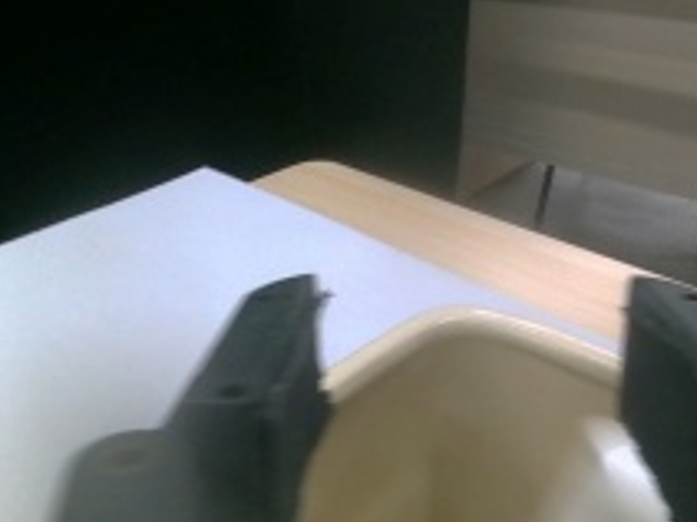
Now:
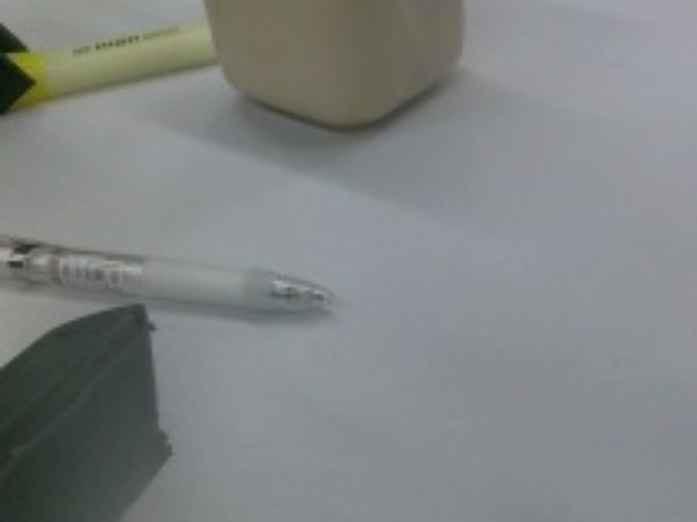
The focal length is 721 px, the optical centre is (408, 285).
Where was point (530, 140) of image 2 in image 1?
out of view
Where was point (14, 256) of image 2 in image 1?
out of view
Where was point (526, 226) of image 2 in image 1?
out of view
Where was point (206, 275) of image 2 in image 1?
out of view
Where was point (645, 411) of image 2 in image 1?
out of view
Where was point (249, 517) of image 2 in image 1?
out of view
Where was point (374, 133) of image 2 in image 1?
out of view
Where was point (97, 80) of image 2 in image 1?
out of view
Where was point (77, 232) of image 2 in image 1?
out of view
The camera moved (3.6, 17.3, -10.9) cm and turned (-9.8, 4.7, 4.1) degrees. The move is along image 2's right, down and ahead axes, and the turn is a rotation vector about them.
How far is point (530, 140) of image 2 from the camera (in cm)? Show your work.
In image 1: out of view, so can't triangulate
Depth ≈ 25.9 cm
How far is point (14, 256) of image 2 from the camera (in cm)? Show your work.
In image 1: out of view, so can't triangulate
Depth ≈ 20.7 cm
